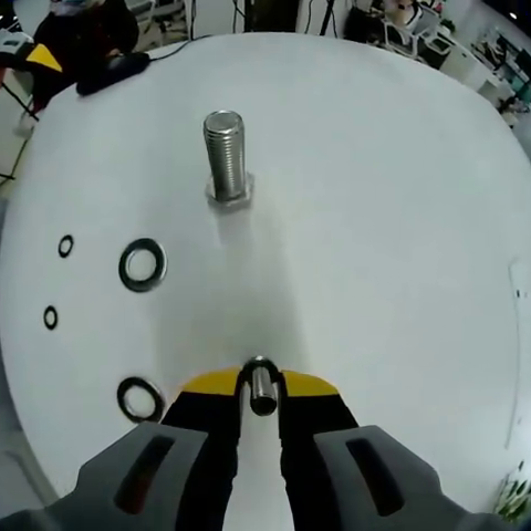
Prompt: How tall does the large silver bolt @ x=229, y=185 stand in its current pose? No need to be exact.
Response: Around 7 centimetres.

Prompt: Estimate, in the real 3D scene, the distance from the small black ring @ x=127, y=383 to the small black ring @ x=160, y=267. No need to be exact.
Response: Around 8 centimetres.

